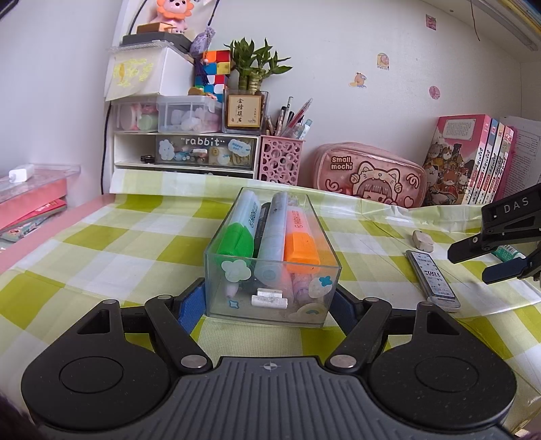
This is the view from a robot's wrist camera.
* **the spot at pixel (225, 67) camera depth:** 37.1 cm
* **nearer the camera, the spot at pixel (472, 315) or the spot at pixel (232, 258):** the spot at pixel (232, 258)
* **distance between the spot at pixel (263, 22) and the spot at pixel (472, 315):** 55.3 cm
